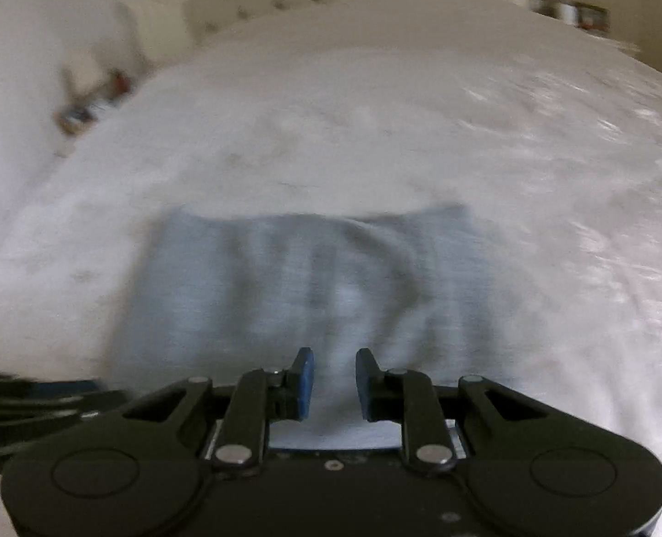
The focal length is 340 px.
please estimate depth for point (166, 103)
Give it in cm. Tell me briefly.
The distance from the camera to point (166, 103) is 80.2 cm.
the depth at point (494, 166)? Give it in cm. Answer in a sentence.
From the look of it, point (494, 166) is 33.7 cm from the camera.
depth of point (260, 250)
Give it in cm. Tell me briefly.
Point (260, 250) has a depth from the camera of 31.4 cm.
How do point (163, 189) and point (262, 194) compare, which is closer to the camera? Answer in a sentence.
Measured from the camera, the closer of point (163, 189) and point (262, 194) is point (262, 194).
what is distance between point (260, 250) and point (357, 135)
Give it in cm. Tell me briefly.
The 3D distance between point (260, 250) and point (357, 135) comes to 21.9 cm.
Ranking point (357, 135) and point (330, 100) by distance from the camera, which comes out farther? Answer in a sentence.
Checking point (357, 135) against point (330, 100), the farther from the camera turns out to be point (330, 100).
